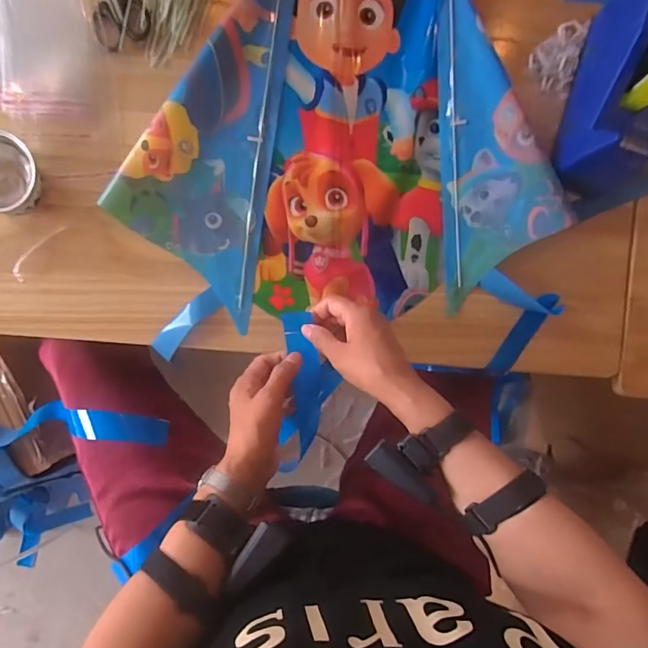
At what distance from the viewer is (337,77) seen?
59.5 cm

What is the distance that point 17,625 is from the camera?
982 millimetres

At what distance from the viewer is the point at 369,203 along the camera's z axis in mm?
580

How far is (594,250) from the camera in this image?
0.63m

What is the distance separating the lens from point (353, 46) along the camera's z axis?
59.7cm

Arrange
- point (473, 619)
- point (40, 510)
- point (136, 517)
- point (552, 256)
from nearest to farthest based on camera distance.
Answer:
point (473, 619) → point (136, 517) → point (552, 256) → point (40, 510)

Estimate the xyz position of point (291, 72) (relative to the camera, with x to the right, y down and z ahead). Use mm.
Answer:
(-41, -286, 582)

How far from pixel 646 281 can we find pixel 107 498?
711 millimetres

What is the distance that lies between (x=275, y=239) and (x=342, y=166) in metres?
0.12

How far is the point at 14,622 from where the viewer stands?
97.4cm

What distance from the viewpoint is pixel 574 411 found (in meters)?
1.02

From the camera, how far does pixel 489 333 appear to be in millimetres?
584

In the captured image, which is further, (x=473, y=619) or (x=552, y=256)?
(x=552, y=256)

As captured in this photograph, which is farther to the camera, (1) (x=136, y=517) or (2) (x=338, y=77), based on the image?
(2) (x=338, y=77)

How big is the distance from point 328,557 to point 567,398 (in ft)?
2.58

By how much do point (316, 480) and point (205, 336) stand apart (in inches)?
26.18

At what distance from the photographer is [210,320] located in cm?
53.5

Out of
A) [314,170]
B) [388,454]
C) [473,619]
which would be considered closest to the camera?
[473,619]

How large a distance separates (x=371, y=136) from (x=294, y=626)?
1.719 ft

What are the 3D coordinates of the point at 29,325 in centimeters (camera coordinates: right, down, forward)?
(-33.7, 0.3, 51.0)

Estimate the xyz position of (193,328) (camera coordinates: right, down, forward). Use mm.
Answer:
(-151, 7, 529)

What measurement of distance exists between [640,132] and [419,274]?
0.812 ft
